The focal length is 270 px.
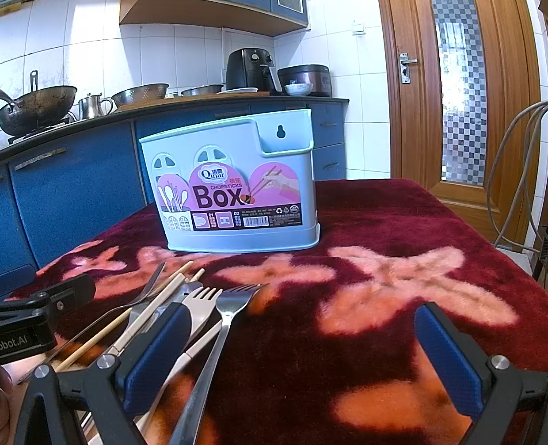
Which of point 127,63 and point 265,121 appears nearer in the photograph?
point 265,121

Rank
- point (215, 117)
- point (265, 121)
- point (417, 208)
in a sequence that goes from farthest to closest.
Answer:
point (215, 117) > point (417, 208) > point (265, 121)

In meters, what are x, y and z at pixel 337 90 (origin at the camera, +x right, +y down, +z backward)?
(0.379, -0.824, -1.509)

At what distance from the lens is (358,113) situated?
1.49m

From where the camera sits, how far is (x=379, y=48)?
48.64 inches

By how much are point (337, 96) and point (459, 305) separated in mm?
1636

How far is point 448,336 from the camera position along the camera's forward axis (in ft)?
0.24

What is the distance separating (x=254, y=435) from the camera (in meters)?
0.10

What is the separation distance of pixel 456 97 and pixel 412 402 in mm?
1513

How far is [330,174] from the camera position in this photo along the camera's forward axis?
1517 mm

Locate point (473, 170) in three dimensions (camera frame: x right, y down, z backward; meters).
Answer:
(1.067, -0.291, -1.151)

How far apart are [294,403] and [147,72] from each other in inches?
55.89

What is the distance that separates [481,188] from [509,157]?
0.813 feet

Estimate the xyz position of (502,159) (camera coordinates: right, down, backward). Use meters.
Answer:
(1.167, -0.340, -1.004)

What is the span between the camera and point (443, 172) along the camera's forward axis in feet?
4.18

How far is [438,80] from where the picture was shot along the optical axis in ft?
3.60

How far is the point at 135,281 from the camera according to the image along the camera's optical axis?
0.792 ft

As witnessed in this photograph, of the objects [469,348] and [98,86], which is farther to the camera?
[98,86]

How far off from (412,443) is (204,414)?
100 mm

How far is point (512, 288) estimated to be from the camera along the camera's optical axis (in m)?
0.15

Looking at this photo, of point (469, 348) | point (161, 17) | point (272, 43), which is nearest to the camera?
point (469, 348)

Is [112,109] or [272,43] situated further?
[272,43]

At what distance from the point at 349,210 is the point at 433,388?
29.6 cm
